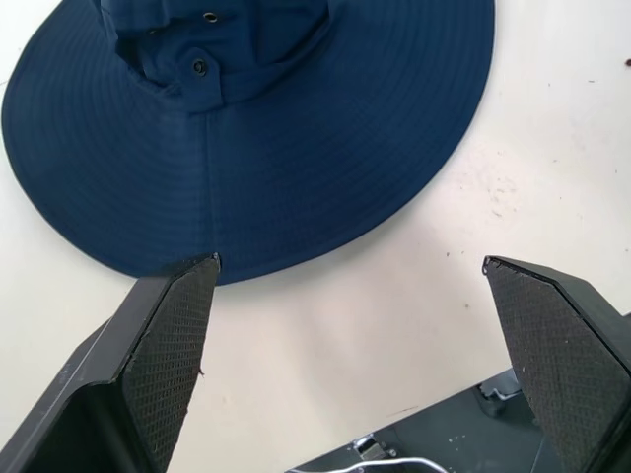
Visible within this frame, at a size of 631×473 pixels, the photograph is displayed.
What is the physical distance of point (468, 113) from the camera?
20.0 centimetres

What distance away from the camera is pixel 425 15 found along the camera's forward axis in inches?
8.59

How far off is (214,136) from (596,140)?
20.2cm

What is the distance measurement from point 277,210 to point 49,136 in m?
0.149

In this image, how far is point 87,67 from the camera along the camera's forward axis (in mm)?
237

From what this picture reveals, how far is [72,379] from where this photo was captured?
2.24 inches

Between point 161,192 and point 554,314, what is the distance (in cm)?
18.3

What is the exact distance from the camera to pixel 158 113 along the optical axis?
0.696 feet

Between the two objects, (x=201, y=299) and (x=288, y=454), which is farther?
(x=288, y=454)

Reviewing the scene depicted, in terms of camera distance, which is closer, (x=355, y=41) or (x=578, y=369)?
(x=578, y=369)

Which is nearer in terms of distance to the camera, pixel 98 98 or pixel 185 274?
pixel 185 274

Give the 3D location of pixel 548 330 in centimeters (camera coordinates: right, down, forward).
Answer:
(4.6, 1.8, 7.5)

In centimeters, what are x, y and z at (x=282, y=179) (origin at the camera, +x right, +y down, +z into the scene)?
(-1.6, -2.9, 19.4)

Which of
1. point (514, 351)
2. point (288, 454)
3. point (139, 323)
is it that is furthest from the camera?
point (288, 454)

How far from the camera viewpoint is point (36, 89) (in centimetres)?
24.1

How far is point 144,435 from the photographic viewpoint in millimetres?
62

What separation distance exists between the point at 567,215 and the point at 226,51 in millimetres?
185

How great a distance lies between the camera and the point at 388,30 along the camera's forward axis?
0.211m

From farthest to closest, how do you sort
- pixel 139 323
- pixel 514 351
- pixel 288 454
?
pixel 288 454, pixel 514 351, pixel 139 323

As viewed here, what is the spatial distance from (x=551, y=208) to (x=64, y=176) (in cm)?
26.1

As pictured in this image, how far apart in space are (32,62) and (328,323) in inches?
10.04

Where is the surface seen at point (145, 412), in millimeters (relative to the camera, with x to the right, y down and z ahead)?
(-28, 29, 63)

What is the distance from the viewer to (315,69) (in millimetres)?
206
